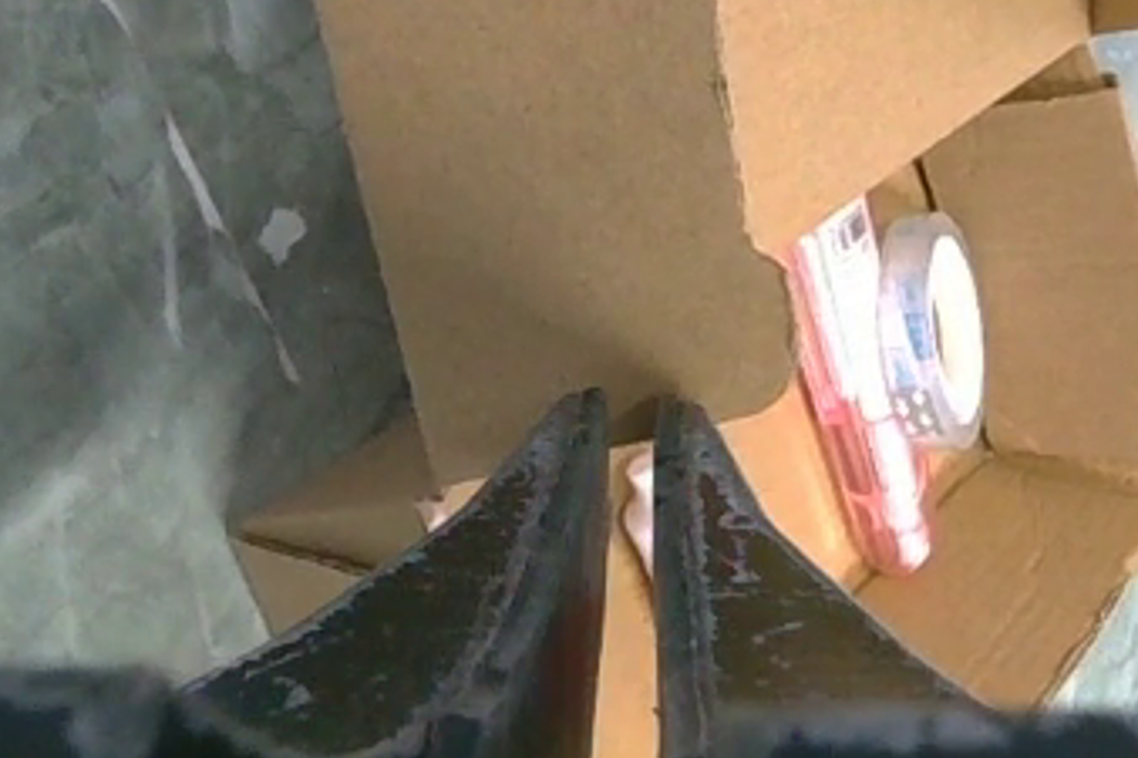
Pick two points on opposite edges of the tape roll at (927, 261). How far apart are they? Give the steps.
True size ≈ 4.8 cm
Edge pixels: (923, 217), (940, 446)
Size in the image = √((940 - 923)² + (446 - 217)²) = 230 px
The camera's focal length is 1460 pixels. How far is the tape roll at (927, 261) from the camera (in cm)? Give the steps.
Depth = focal length · true size / size in the image = 1460 · 4.8 / 230 = 30.5 cm
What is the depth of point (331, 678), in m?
0.08
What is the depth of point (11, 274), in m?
0.18
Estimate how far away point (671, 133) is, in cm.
13.8
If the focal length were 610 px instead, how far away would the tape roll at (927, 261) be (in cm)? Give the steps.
Depth = focal length · true size / size in the image = 610 · 4.8 / 230 = 12.7 cm
